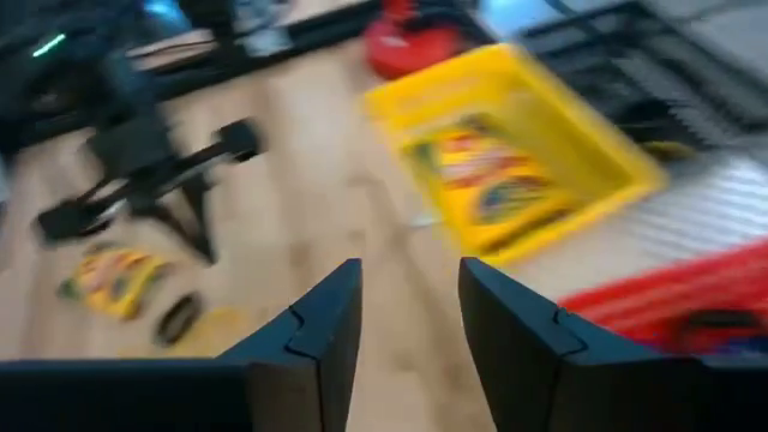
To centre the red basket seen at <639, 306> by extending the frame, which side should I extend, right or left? right
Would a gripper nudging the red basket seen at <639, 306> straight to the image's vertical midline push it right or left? left
